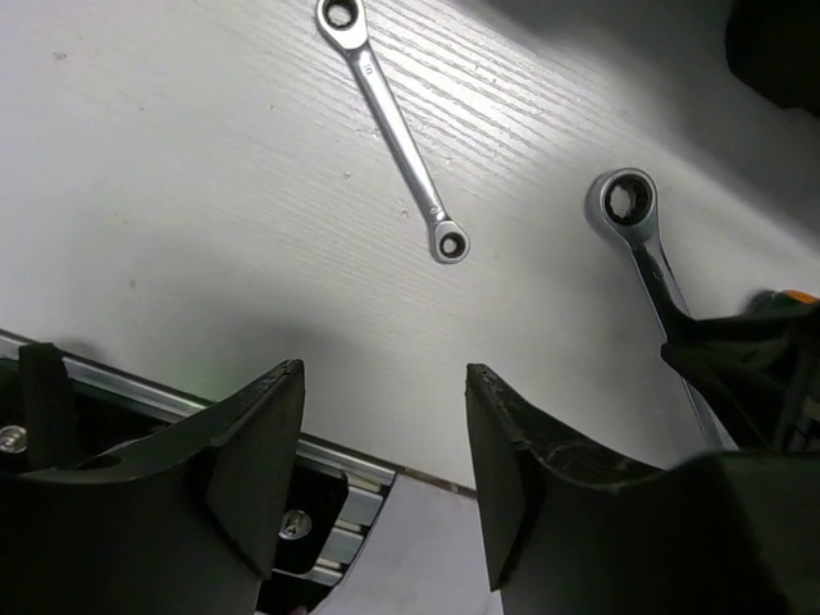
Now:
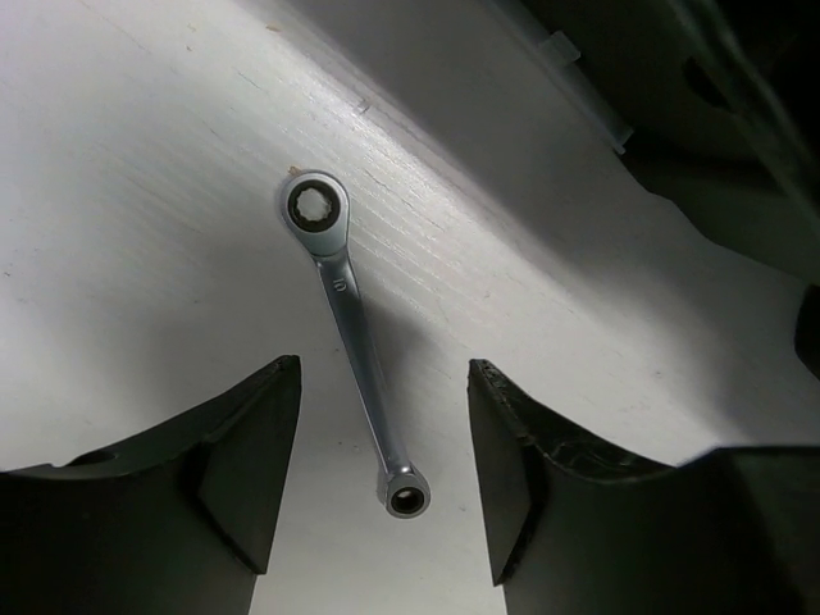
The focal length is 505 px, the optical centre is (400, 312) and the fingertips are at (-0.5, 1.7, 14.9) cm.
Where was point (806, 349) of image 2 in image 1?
[733, 53]
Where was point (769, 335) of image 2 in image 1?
[703, 53]
